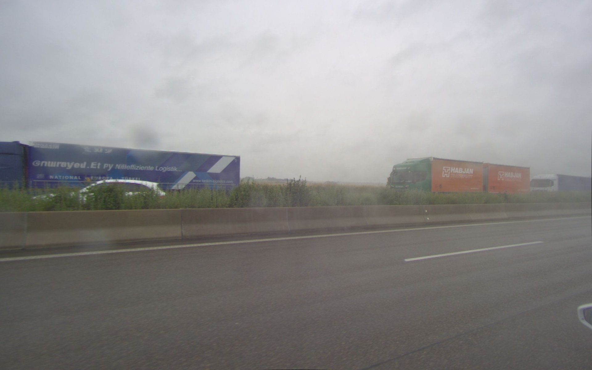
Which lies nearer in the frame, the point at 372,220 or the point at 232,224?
the point at 232,224

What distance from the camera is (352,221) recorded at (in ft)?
39.4

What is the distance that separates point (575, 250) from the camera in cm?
762

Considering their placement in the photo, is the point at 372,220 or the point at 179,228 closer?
the point at 179,228

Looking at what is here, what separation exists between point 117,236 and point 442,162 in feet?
81.3

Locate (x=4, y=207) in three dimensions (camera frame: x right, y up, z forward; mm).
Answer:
(-7177, -475, 7428)

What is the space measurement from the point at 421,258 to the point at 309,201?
563 cm

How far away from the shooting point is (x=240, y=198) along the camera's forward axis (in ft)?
34.5

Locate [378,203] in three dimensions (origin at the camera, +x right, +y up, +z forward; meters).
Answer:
(3.39, -0.68, 12.83)

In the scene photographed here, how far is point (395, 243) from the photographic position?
8.30m

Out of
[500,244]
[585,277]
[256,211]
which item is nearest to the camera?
[585,277]

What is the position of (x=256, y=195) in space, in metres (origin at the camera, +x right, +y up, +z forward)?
(-1.47, -0.27, 10.81)

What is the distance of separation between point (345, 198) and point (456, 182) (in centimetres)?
1874

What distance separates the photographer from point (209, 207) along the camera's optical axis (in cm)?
939

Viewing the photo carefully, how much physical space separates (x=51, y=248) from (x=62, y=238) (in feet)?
0.96

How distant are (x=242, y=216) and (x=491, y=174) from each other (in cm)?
2901

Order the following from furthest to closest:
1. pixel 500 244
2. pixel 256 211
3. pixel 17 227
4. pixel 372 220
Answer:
pixel 372 220 > pixel 256 211 > pixel 500 244 > pixel 17 227

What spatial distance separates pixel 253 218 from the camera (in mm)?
10083

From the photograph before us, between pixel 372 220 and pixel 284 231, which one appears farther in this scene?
pixel 372 220

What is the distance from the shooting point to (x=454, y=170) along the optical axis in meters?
26.9

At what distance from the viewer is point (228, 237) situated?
31.1 ft

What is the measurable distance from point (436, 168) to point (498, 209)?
8779 millimetres

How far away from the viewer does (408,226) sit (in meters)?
11.9
